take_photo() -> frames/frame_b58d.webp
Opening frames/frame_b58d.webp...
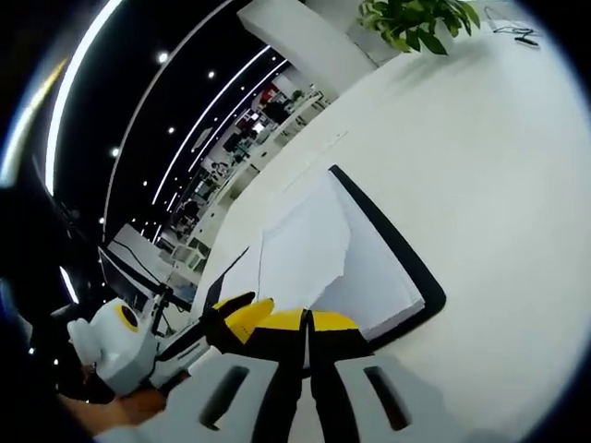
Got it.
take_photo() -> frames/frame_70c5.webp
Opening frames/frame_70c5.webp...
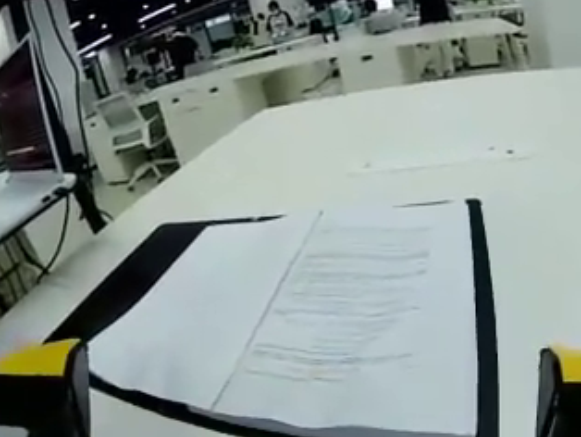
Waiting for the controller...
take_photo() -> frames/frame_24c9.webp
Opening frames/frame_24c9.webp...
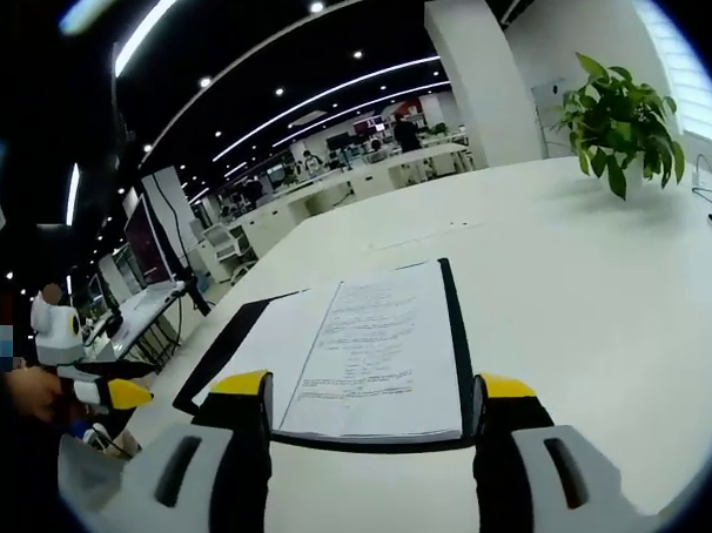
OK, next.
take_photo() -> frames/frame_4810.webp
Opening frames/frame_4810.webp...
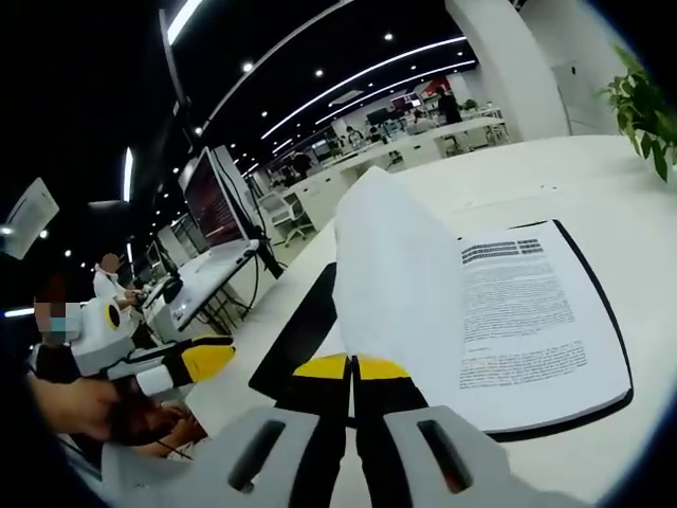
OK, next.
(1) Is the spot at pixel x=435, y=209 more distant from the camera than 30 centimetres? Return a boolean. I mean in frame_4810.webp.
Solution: True
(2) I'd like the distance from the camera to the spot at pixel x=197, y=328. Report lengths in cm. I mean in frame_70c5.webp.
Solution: 36.4 centimetres
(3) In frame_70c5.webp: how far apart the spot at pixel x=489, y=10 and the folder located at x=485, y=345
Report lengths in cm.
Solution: 509.4 centimetres
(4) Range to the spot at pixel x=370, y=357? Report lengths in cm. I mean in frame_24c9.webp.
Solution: 27.2 centimetres
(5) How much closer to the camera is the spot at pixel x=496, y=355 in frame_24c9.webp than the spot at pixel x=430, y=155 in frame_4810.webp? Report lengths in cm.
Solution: 176.9 centimetres
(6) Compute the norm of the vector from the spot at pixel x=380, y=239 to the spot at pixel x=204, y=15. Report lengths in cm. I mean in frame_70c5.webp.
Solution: 616.5 centimetres
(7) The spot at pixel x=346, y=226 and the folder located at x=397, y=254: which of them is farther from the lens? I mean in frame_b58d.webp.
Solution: The spot at pixel x=346, y=226
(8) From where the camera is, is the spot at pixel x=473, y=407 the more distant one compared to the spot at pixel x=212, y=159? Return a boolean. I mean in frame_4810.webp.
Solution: False
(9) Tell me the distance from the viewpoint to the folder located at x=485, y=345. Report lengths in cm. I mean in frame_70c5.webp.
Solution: 25.5 centimetres
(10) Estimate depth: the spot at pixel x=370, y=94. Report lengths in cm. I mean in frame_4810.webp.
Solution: 506.8 centimetres
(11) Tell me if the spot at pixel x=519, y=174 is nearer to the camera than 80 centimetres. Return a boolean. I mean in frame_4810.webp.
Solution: True
